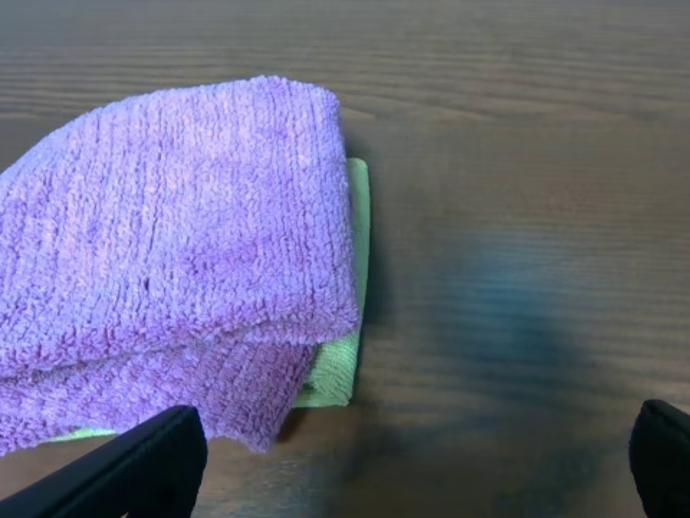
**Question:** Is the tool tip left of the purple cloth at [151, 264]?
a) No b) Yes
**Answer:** a) No

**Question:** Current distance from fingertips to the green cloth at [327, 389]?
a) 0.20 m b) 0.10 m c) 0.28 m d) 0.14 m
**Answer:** b) 0.10 m

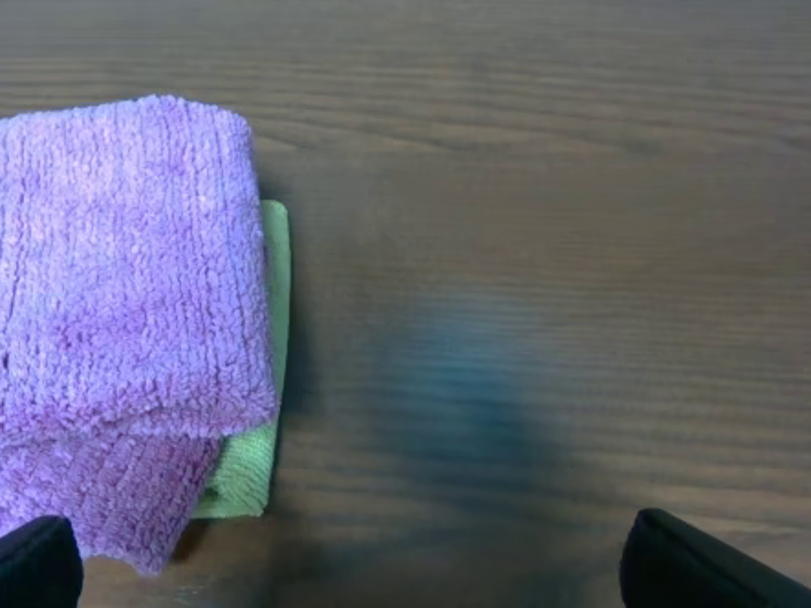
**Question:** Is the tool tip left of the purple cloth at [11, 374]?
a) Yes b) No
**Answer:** b) No

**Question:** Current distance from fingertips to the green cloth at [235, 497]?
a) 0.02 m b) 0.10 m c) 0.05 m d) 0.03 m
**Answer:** b) 0.10 m

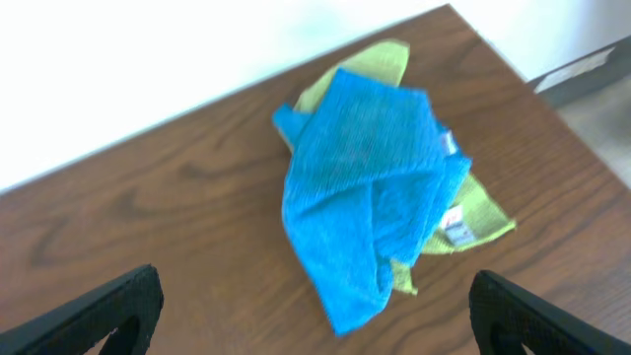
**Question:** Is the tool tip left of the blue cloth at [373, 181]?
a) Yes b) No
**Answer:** a) Yes

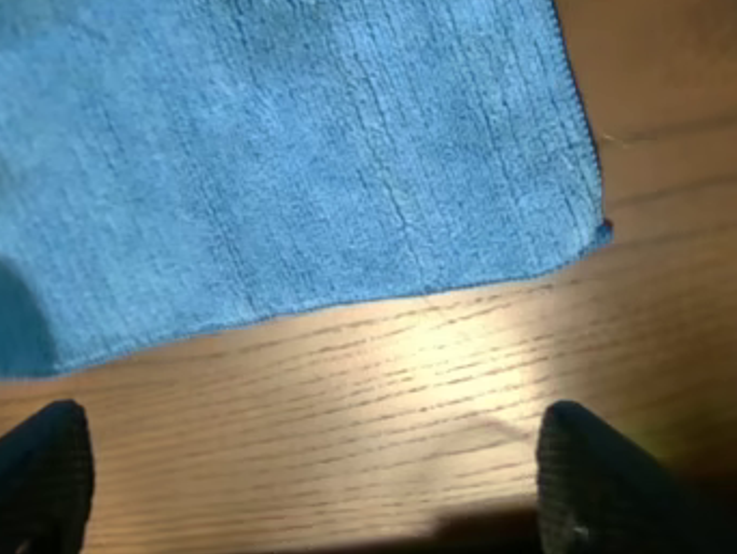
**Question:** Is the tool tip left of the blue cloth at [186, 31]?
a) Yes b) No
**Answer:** b) No

